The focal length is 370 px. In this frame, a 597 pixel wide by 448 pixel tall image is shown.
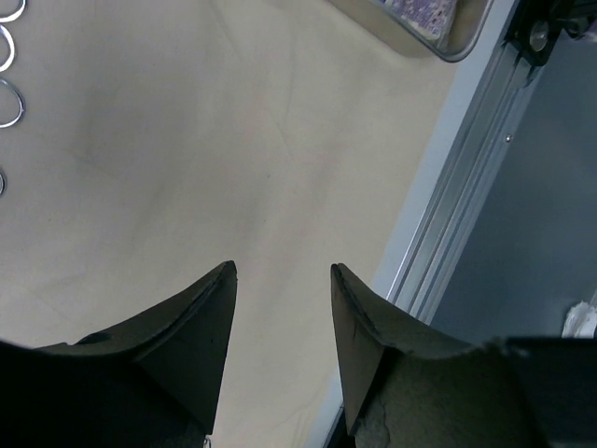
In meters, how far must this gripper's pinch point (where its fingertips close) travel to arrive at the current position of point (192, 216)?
0.135

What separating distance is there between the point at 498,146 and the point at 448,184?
0.081 metres

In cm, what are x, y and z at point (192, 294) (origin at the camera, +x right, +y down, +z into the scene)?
(-3.0, 1.9, 10.5)

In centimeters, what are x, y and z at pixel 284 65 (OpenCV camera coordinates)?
(-0.8, -11.7, 26.2)

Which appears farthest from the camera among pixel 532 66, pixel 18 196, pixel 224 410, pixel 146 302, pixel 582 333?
pixel 582 333

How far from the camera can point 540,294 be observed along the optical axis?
1.822 ft

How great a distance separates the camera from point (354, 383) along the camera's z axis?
95 mm

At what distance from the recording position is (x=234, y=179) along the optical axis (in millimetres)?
270

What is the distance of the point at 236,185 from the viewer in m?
0.271

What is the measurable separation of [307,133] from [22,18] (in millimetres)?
183

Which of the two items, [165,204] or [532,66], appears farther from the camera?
[532,66]

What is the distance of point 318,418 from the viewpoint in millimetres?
390

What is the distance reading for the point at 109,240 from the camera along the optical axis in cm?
24.1

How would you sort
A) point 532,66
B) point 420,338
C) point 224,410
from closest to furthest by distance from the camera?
1. point 420,338
2. point 224,410
3. point 532,66

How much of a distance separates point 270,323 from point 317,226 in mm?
95

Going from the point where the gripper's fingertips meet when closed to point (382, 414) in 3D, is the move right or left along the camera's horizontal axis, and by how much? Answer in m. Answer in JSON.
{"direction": "right", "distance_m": 0.021}

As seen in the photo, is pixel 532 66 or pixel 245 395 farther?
pixel 532 66

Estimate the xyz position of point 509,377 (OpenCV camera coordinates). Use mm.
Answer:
(19, 13, 32)

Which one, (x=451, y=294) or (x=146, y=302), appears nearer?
(x=146, y=302)

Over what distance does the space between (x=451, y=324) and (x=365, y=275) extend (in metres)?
0.182

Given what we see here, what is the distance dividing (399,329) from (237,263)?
22.1 centimetres

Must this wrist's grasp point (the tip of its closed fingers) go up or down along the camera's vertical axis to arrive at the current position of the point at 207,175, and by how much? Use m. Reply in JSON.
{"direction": "up", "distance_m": 0.054}

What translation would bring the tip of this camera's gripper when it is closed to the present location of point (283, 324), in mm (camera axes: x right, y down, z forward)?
(-7, 69, 180)

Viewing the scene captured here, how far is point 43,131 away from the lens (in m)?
0.208

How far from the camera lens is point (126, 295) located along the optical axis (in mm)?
256

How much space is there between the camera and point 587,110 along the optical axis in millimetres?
472

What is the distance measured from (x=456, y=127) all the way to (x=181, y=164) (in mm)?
273
